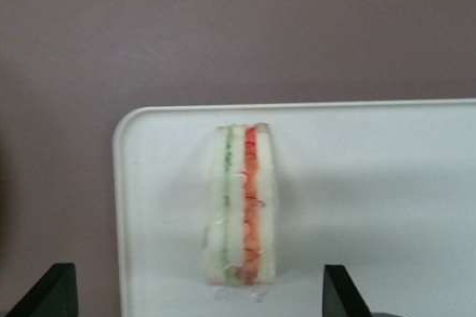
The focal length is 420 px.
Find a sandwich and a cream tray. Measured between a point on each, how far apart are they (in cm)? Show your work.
Sandwich: at (241, 207), depth ~ 32.3 cm
Cream tray: at (405, 216), depth ~ 39.4 cm
Offset across the image ~ 15.7 cm
Depth offset = 39.4 - 32.3 = 7.1 cm
Distance = sqrt(offset across the image**2 + depth offset**2) = sqrt(15.7**2 + 7.1**2) = 17.2 cm
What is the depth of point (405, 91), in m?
0.387
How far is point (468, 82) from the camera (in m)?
0.385
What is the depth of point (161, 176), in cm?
39.2
